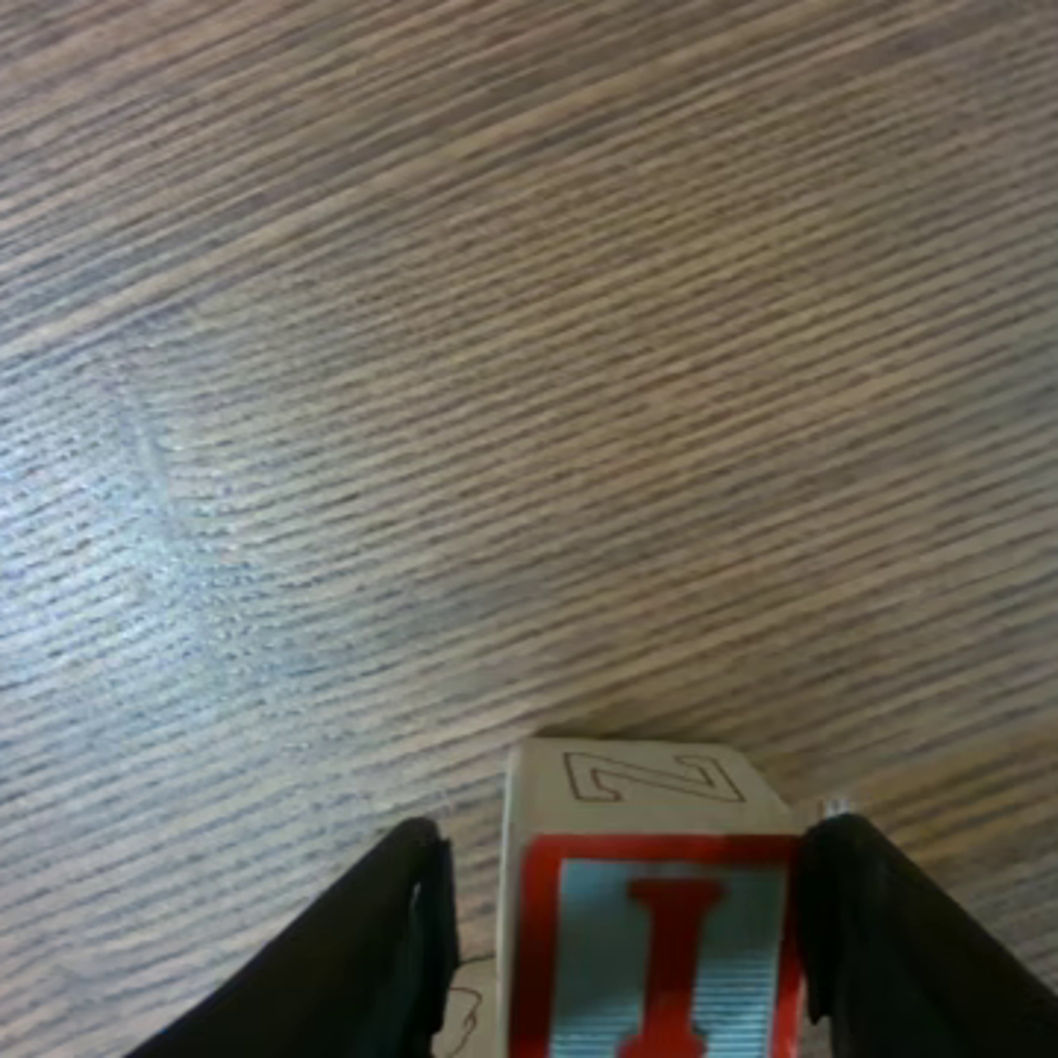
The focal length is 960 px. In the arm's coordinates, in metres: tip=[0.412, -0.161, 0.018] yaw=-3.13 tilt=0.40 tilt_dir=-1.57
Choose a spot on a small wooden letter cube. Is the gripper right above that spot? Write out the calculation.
Small wooden letter cube: at (648, 836)
Spot straight below the gripper: (631, 869)
Gap right in the image ≈ 0.002 m
Gap up in the image ≈ 0.007 m
Image right, in the arm's axes = (cos(yaw), sin(yaw)) = (cos(-3.13), sin(-3.13)) = (-1.000, -0.012)
Image up, in the arm's axes = (-sin(yaw), cos(yaw)) = (0.012, -1.000)
Move = gap right · image right + gap up · image up = 0.002 · (-1.000, -0.012) + 0.007 · (0.012, -1.000) = (-0.002, -0.007) m
New position = tip + move = (0.412, -0.161) + (-0.002, -0.007) = (0.410, -0.168) m
Distance to move = √((-0.002)² + (-0.007)²) = 0.007 m
Lined up (within 0.02 m)? 0.007 < 0.02, so yes
